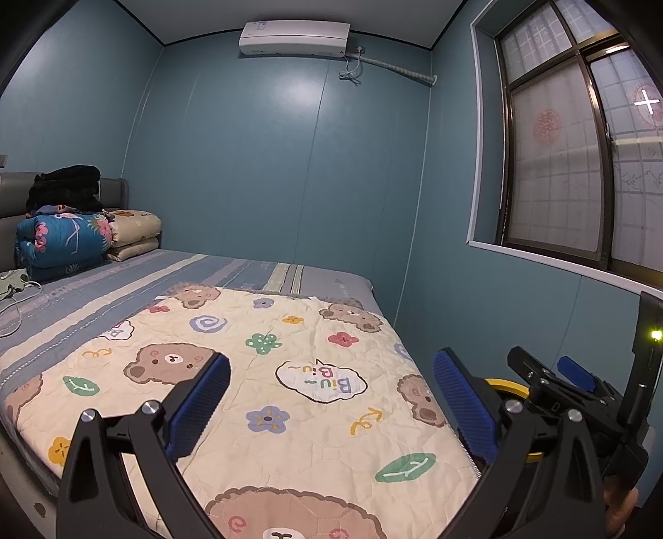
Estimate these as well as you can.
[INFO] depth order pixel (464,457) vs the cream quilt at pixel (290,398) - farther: cream quilt at pixel (290,398)
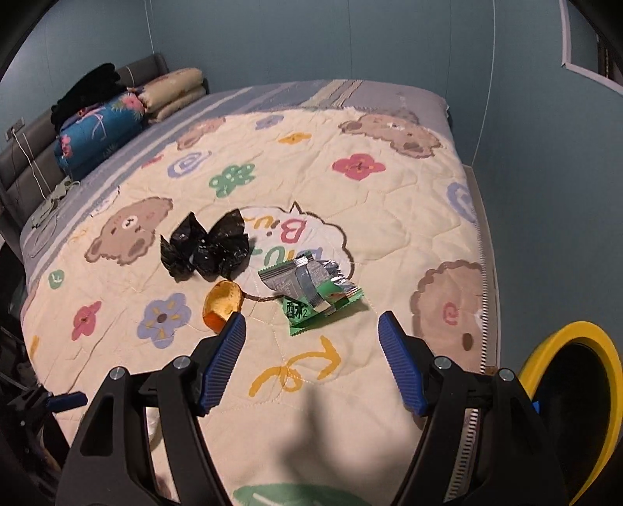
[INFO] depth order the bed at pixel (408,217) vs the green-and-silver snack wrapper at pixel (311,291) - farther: bed
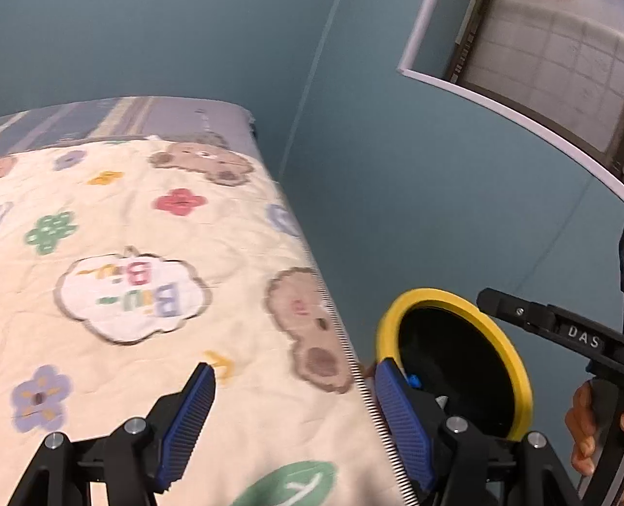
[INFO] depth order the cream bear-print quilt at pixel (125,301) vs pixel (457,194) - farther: pixel (457,194)
